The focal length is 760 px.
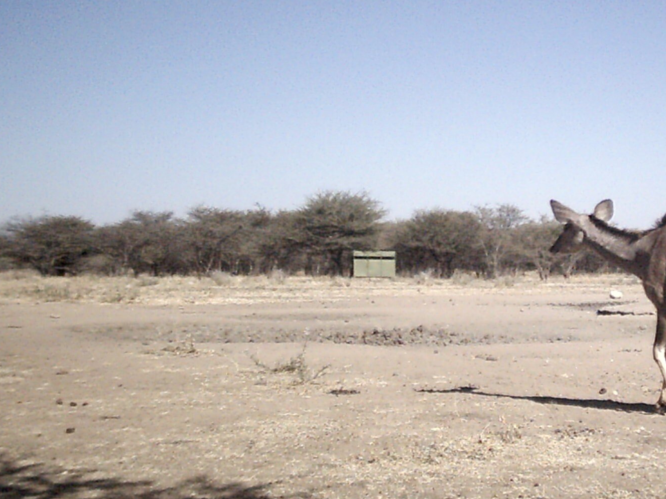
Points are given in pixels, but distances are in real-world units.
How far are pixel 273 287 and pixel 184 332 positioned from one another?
2215 centimetres

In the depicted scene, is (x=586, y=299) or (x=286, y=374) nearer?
(x=286, y=374)

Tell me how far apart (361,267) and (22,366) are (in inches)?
1740

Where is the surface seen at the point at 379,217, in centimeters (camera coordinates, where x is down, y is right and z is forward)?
(-264, 394, 6392)

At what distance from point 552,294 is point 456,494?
32425mm

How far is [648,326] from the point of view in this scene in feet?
63.9

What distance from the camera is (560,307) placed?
26834 mm

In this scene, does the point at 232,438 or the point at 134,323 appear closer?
the point at 232,438

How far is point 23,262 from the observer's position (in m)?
54.1

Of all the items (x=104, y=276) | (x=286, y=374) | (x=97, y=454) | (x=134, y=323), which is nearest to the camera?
(x=97, y=454)

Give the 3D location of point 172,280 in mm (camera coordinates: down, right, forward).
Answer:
(1792, -9229, 46454)

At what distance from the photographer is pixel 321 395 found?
990 cm

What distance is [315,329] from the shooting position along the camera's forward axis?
19605mm

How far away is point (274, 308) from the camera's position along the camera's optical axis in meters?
27.1

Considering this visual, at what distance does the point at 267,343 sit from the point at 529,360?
563cm

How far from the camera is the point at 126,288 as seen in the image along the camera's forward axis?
36.4 metres

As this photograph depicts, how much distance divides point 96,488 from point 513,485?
3.06 m

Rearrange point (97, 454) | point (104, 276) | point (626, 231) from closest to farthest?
point (97, 454) < point (626, 231) < point (104, 276)

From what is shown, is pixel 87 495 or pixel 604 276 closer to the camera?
pixel 87 495

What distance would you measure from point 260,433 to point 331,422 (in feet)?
2.79

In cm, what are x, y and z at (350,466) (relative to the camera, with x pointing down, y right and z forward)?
(176, 16, 632)

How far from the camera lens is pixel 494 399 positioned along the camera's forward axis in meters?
9.52

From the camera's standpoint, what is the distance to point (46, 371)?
1229 centimetres
